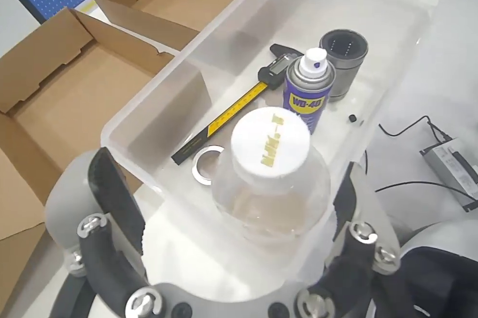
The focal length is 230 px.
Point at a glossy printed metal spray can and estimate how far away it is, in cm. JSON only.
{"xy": [310, 77], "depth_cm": 20.1}
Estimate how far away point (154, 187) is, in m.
0.186
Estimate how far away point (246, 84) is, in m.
0.334
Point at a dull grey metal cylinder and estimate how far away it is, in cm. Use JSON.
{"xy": [344, 46], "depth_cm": 25.8}
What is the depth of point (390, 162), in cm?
97.8
